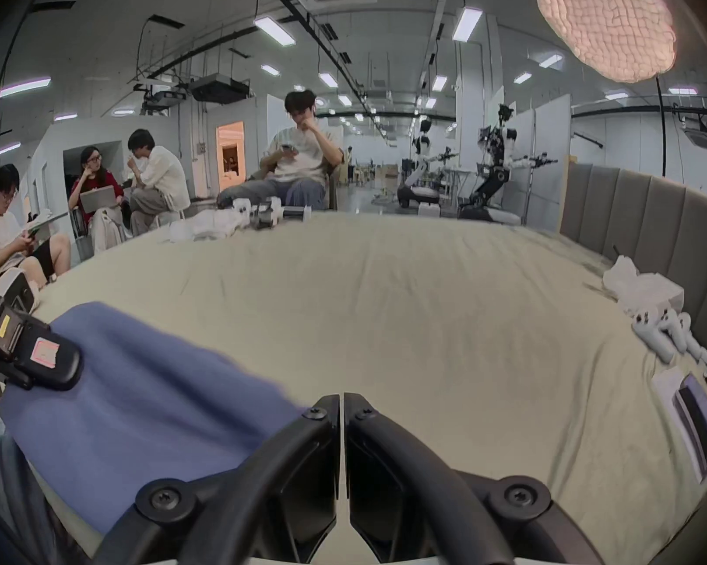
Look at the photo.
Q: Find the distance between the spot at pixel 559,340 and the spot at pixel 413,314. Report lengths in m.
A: Approx. 0.23 metres
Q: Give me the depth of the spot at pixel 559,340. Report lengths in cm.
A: Approx. 28 centimetres
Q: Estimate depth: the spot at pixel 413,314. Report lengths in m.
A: Approx. 0.34 metres
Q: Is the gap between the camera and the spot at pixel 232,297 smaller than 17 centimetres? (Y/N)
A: N
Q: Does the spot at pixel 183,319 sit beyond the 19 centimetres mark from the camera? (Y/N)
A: Y
